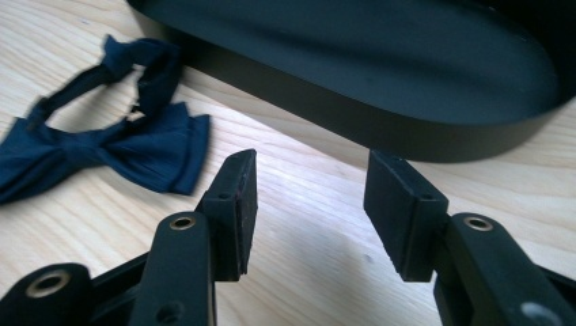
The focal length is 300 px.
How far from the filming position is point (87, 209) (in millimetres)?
143

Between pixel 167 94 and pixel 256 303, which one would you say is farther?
pixel 167 94

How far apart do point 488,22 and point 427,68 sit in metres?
0.07

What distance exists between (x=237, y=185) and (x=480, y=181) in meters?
0.12

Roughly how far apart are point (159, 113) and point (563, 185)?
0.20m

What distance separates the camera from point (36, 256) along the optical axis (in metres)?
0.13

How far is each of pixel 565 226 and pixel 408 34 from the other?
0.449ft

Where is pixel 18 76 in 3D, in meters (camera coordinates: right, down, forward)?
(-0.184, -0.059, 0.200)

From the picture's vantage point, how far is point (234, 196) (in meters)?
0.07

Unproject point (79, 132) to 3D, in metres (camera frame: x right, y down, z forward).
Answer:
(-0.110, -0.016, 0.155)

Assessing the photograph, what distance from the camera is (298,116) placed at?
0.17 meters

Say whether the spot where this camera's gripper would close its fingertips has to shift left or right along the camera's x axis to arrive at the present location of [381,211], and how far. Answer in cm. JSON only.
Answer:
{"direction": "right", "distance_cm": 2.0}

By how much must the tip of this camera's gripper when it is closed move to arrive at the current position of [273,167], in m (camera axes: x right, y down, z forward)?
(-0.016, -0.004, 0.037)

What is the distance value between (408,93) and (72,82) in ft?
0.62

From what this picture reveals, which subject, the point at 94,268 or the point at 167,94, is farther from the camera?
the point at 167,94

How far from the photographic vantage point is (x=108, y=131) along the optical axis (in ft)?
0.47

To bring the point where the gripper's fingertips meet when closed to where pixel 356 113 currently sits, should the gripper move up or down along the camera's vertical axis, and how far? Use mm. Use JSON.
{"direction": "up", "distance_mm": 29}

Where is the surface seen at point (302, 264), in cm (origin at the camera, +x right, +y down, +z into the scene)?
(0.6, 4.2, 12.3)

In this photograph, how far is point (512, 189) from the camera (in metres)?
0.14

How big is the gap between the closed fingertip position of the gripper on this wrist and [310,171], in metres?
0.04

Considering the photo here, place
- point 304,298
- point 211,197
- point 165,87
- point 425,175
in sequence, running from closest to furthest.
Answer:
point 211,197 < point 304,298 < point 425,175 < point 165,87

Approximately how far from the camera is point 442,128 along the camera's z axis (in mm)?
122

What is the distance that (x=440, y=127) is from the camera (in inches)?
4.79

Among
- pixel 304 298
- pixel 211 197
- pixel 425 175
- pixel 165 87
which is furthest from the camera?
pixel 165 87

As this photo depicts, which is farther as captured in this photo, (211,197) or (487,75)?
(487,75)

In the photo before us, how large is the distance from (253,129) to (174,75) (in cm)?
5.8

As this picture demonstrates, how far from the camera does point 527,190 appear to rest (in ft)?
0.44
